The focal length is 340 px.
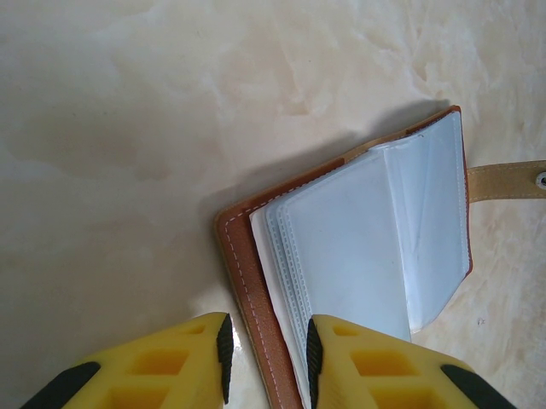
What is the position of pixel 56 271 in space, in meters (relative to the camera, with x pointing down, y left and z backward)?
(0.015, 0.049, -0.078)

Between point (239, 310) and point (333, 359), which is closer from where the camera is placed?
point (333, 359)

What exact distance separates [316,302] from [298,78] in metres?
0.078

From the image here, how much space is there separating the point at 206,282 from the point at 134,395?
45mm

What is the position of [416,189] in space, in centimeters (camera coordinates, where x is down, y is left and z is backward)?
(-0.8, -6.6, -14.9)

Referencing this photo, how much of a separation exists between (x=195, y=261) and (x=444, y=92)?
0.533 ft

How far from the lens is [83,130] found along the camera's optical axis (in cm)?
7.8

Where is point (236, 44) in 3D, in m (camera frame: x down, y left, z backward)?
(-0.049, 0.009, -0.101)

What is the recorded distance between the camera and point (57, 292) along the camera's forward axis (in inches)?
3.07

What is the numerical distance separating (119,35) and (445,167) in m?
0.151

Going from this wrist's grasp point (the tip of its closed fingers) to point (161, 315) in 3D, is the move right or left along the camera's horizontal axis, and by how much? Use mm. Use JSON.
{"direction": "left", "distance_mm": 31}

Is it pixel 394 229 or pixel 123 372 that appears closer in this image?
pixel 123 372

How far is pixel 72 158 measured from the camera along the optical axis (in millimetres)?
78

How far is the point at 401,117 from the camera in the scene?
0.516 feet

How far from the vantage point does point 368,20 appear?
5.41 inches

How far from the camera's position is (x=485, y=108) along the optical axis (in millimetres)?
214

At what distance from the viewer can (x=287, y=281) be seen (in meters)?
0.108

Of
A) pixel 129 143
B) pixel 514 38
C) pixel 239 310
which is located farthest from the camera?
pixel 514 38

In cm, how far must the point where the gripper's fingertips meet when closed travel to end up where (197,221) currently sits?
3.7

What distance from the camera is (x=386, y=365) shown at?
0.071m

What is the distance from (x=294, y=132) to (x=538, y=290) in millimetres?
353

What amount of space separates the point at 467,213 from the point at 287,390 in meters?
0.146

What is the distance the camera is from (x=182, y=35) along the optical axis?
91 mm

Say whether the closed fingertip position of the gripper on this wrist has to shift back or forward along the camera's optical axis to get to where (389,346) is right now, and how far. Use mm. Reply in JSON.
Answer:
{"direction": "back", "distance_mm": 23}

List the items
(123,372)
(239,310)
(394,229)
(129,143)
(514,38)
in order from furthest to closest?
(514,38)
(394,229)
(239,310)
(129,143)
(123,372)

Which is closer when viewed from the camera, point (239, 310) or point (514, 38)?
point (239, 310)

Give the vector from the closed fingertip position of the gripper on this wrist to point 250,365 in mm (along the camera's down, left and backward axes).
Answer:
(20, 7, -21)
